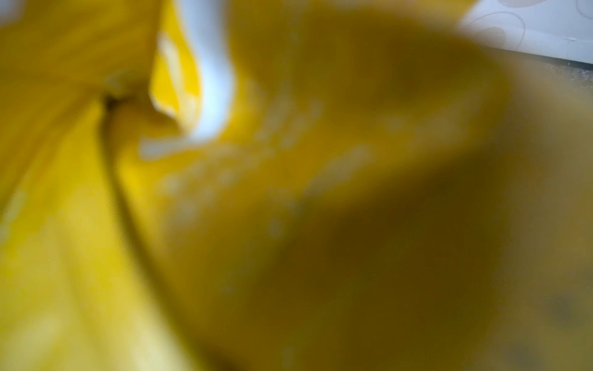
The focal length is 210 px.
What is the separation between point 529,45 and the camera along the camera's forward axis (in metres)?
0.372

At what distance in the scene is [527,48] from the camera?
0.376 metres
